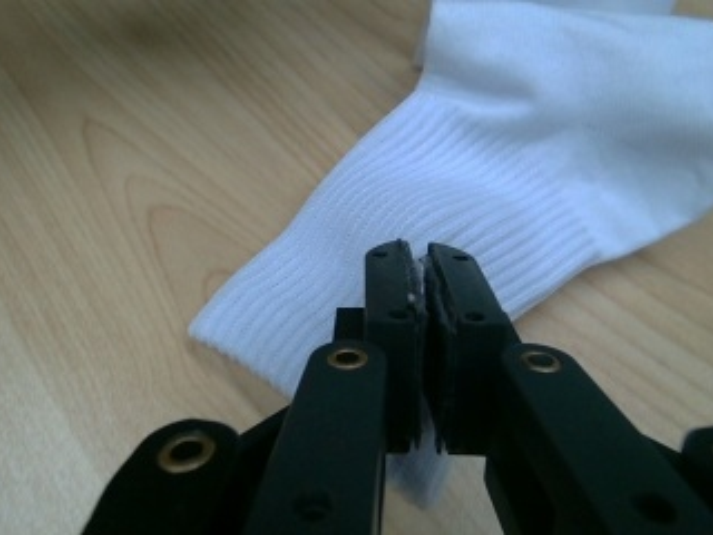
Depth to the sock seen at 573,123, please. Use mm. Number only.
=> 142
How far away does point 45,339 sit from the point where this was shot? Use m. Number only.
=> 0.124
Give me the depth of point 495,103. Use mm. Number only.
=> 149
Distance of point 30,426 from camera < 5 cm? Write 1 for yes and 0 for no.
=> 0
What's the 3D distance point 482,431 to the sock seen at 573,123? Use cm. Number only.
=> 10.5
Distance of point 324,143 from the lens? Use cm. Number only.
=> 16.4
